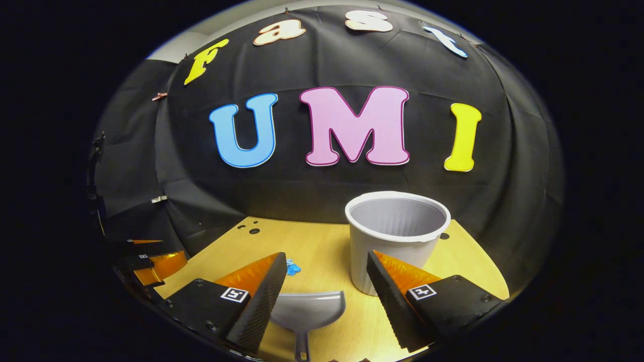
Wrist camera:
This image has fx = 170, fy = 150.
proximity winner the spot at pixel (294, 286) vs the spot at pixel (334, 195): the spot at pixel (294, 286)
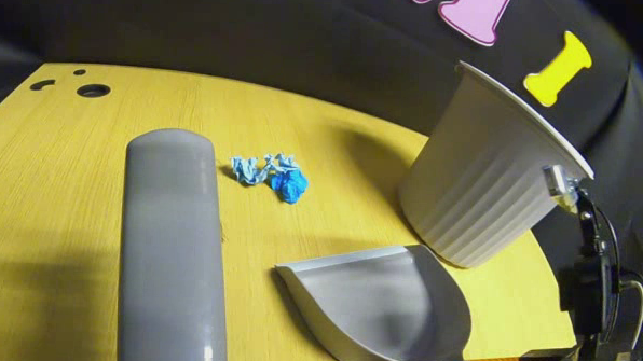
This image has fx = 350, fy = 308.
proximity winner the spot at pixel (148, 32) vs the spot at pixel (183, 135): the spot at pixel (183, 135)
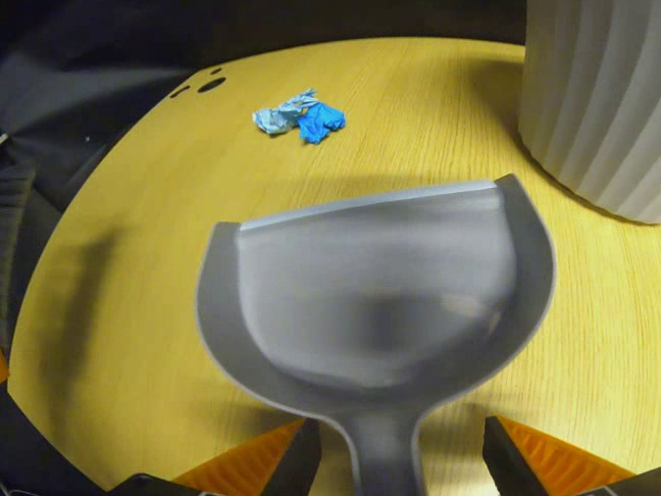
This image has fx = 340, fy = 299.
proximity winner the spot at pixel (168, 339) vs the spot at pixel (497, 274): the spot at pixel (497, 274)
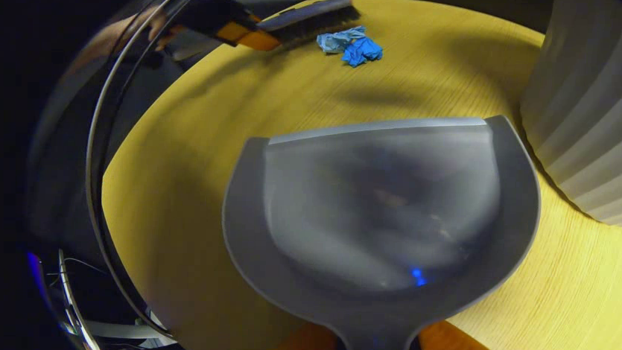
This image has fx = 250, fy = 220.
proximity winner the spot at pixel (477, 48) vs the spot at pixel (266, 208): the spot at pixel (266, 208)
